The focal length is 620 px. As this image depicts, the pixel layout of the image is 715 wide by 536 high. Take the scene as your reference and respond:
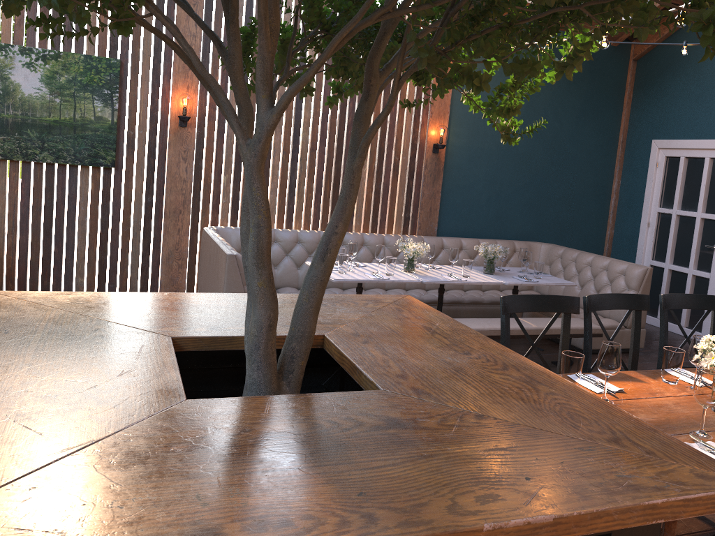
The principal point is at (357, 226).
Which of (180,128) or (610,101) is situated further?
(610,101)

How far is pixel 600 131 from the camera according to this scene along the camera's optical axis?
7.78 meters

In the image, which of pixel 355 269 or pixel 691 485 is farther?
pixel 355 269

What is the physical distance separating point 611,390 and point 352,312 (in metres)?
1.17

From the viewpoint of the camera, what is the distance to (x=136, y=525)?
985 mm

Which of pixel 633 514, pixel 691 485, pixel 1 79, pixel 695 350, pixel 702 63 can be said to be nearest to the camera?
pixel 633 514

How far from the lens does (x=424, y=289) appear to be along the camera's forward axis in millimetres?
6779

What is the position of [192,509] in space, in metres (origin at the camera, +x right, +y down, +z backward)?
(-0.28, 0.48, -1.05)

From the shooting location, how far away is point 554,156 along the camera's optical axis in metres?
7.58

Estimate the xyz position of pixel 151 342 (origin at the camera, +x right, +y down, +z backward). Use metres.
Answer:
(-0.64, 0.36, -1.90)

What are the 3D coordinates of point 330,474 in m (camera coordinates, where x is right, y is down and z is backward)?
(-0.05, 0.48, -1.20)

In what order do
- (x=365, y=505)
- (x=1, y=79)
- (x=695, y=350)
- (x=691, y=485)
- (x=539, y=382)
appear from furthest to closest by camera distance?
(x=1, y=79) → (x=695, y=350) → (x=539, y=382) → (x=691, y=485) → (x=365, y=505)

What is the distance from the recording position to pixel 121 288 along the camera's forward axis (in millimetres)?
5953

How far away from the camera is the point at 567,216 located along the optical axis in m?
7.77

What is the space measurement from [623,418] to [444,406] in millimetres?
483

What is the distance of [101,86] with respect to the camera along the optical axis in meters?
5.61

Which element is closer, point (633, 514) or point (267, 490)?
point (267, 490)

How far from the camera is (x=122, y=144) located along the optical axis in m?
5.79

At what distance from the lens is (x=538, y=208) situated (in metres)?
7.60

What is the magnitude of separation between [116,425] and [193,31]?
5.20 metres

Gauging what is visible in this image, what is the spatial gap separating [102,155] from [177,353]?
3798mm

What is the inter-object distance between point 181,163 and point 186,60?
437 centimetres

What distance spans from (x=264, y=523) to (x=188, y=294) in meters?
1.66
